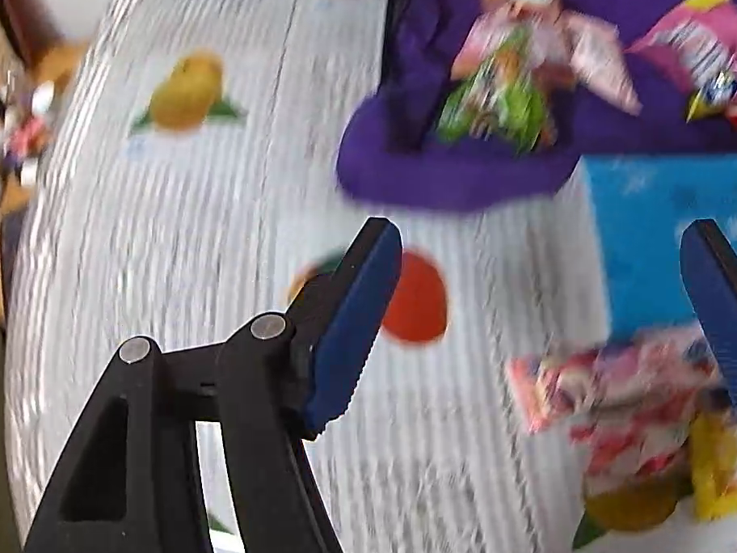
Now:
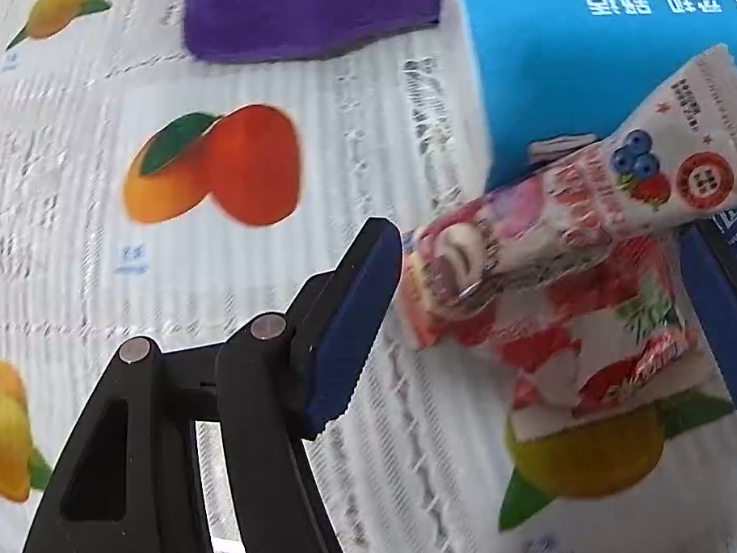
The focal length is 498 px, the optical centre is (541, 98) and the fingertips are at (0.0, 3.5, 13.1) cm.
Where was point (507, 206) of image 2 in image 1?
[613, 363]
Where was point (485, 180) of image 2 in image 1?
[598, 343]
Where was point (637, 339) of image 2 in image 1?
[677, 441]
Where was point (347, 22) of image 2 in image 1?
[488, 199]
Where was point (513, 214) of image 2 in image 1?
[616, 370]
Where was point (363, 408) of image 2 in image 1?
[489, 470]
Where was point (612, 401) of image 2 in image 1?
[655, 475]
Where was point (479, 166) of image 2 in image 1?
[591, 329]
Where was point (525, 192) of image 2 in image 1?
[627, 357]
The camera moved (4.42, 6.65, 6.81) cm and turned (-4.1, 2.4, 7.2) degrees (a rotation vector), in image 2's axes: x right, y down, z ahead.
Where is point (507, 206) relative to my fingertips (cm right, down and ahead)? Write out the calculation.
Match in image 1: (613, 363)
Lens distortion: too large to triangulate
Estimated depth ≈ 12.5 cm
Right of the camera = (x - centre x) * depth / focal length = (507 - 541) * 12.5 / 498 = -0.9 cm
Down from the camera = (y - centre y) * depth / focal length = (206 - 98) * 12.5 / 498 = 2.7 cm
From the fingertips = (right, down, depth) - fingertips = (-0.9, 2.7, 12.5) - (0.0, 3.5, 13.1) = (-0.9, -0.8, -0.6) cm
Between the fingers? yes
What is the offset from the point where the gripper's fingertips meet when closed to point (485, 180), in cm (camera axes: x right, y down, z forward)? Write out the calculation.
Match in image 1: (598, 343)
Lens distortion: too large to triangulate
Estimated depth ≈ 13.5 cm
Right of the camera = (x - centre x) * depth / focal length = (485 - 541) * 13.5 / 498 = -1.5 cm
Down from the camera = (y - centre y) * depth / focal length = (180 - 98) * 13.5 / 498 = 2.2 cm
From the fingertips = (right, down, depth) - fingertips = (-1.5, 2.2, 13.5) - (0.0, 3.5, 13.1) = (-1.5, -1.3, 0.4) cm
Between the fingers? maybe
